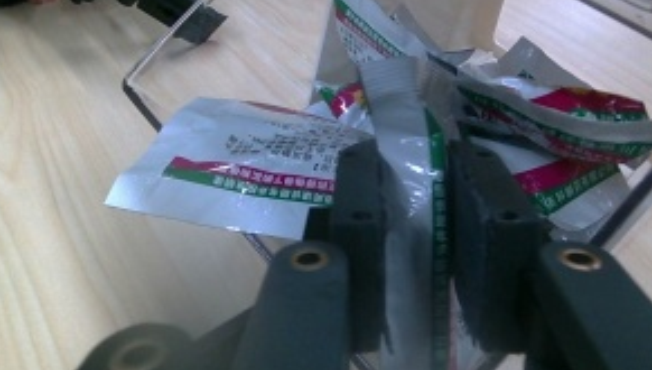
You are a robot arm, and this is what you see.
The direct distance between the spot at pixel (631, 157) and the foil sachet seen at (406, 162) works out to 7.8 centimetres.
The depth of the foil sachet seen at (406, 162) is 10.3 centimetres.
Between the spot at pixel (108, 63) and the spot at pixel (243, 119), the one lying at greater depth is the spot at pixel (108, 63).
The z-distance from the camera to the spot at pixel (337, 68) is 20.4 centimetres.
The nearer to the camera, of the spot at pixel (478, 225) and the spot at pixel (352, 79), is the spot at pixel (478, 225).
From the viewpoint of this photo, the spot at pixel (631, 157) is 13.4 centimetres away.
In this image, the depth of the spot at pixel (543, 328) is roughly 7.1 centimetres.
